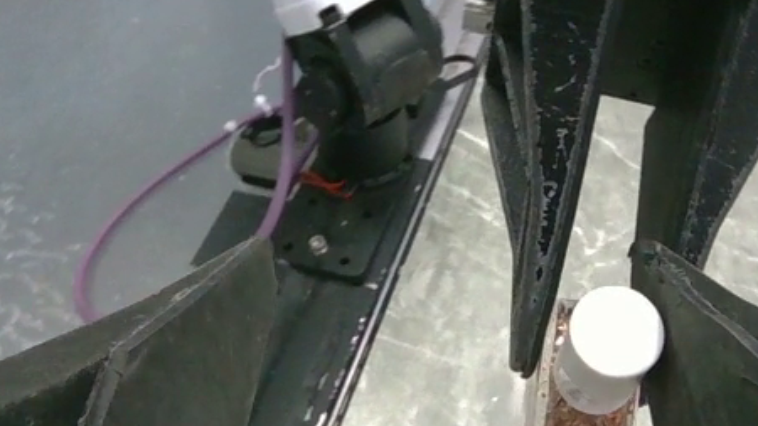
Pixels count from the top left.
Relative to the camera, the white cap at (608, 352) sits at a depth of 12 cm.
